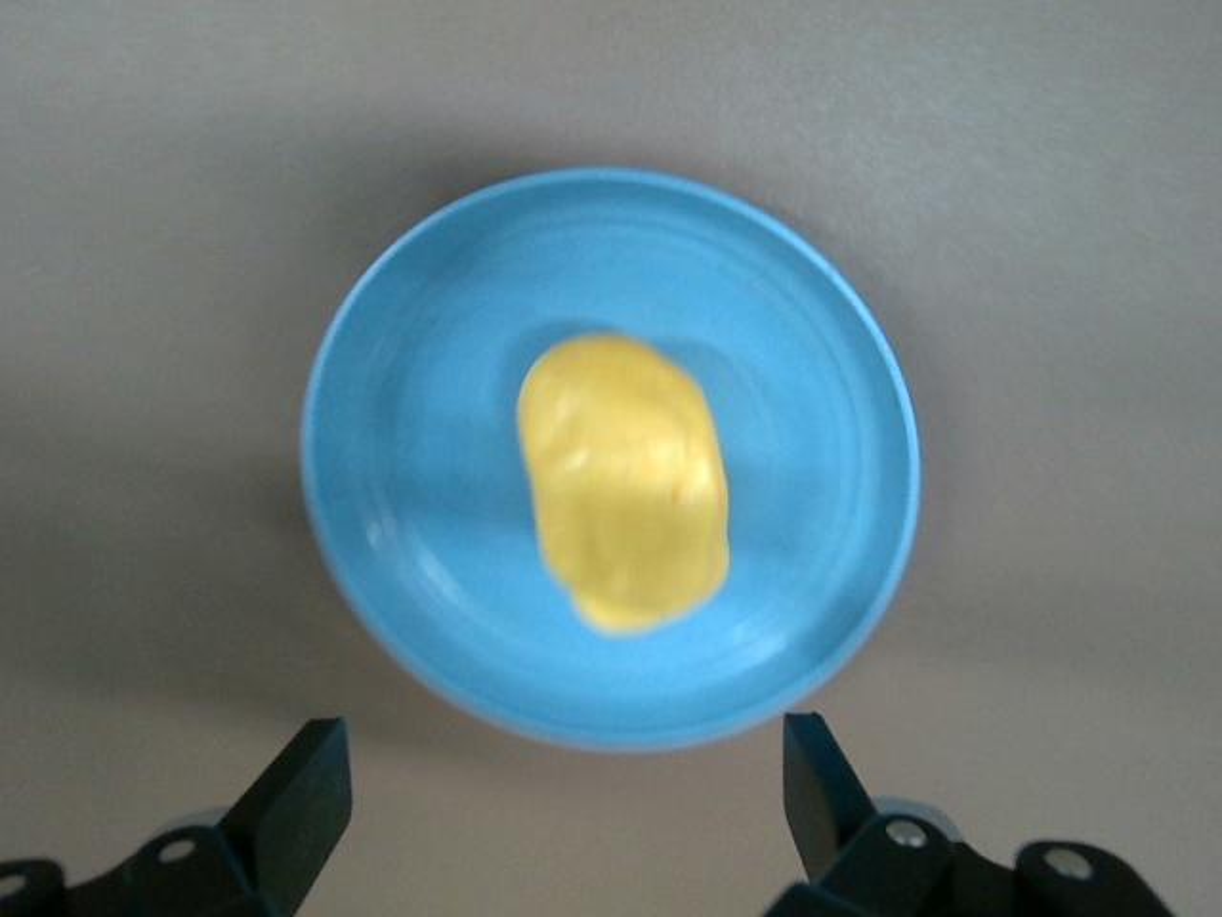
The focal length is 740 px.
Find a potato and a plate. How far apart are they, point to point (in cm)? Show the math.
Potato: at (623, 482), depth ≈ 20.4 cm
Plate: at (401, 459), depth ≈ 25.7 cm
Gap in the image plane ≈ 7.7 cm
Depth gap = 25.7 − 20.4 = 5.3 cm
Straight-line distance = √(gap in the image plane² + depth gap²) = √(7.7² + 5.3²) = 9.3 cm
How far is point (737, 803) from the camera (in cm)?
30.0
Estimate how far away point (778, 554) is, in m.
0.250
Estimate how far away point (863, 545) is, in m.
0.237
